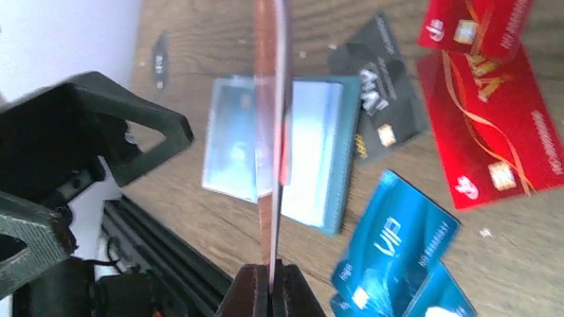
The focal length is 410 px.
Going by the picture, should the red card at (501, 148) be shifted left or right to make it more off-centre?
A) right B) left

A

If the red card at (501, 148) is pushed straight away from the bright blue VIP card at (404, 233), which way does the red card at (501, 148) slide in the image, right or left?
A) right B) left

A

